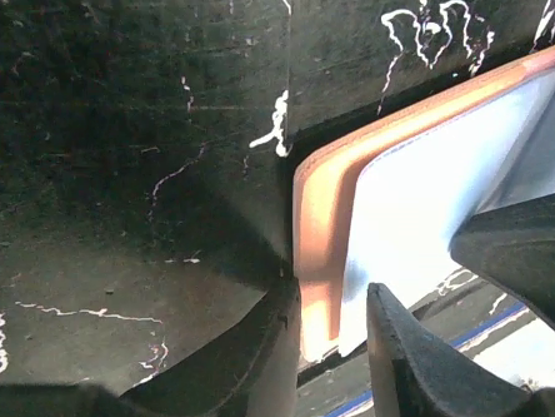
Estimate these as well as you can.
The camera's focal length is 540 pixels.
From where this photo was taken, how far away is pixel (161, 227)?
about 10.5 centimeters
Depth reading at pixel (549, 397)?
about 3.1 centimeters
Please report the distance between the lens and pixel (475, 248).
about 16.2 centimeters
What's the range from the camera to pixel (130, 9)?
about 7.2 centimeters
